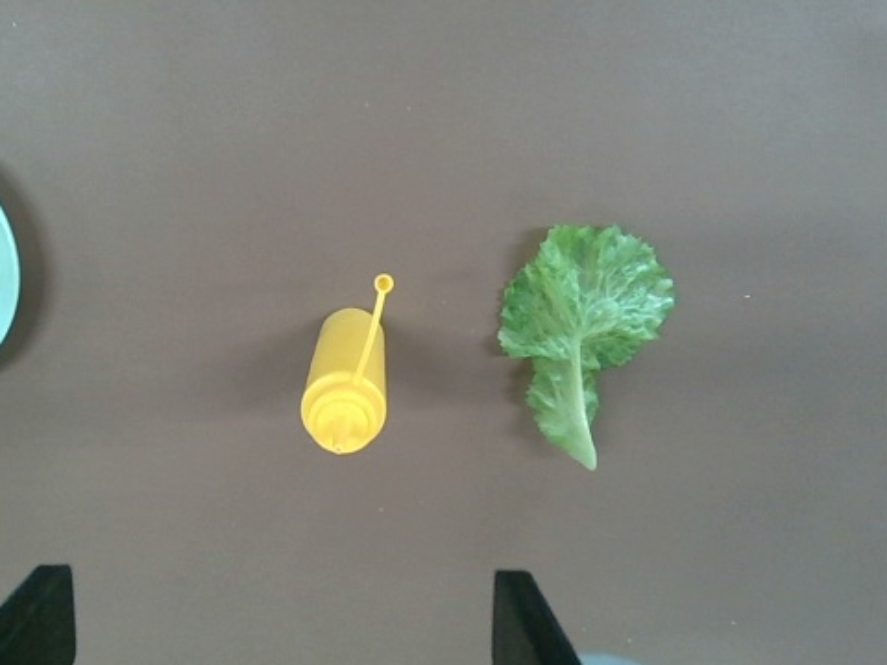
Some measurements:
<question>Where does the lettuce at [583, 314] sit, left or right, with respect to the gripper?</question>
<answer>Right</answer>
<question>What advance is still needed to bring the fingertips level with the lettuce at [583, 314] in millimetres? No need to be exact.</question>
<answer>Around 339 mm</answer>
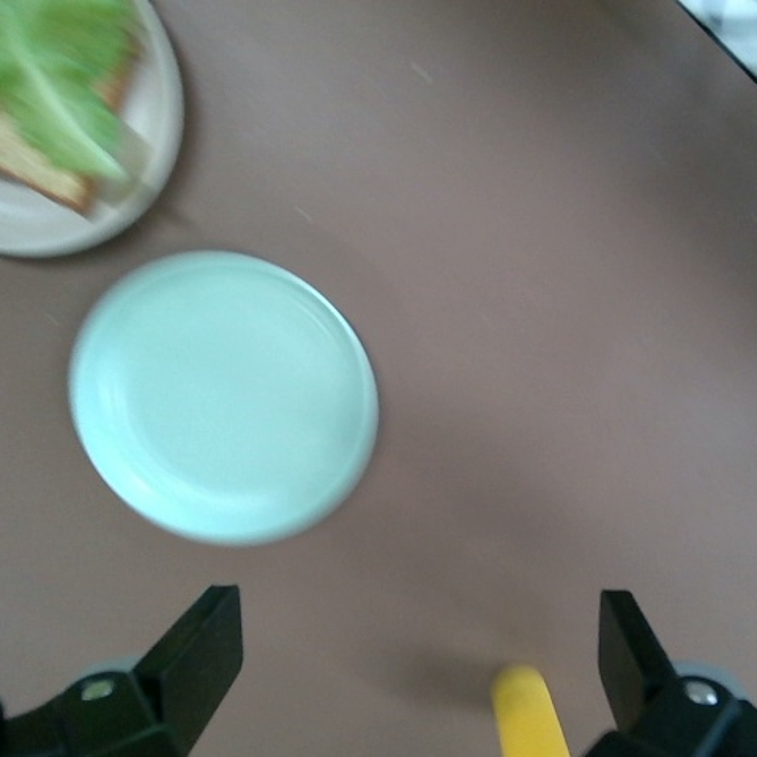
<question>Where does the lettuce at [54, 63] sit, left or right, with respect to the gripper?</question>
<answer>Left</answer>
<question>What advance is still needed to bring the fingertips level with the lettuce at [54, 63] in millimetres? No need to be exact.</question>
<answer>Around 220 mm</answer>
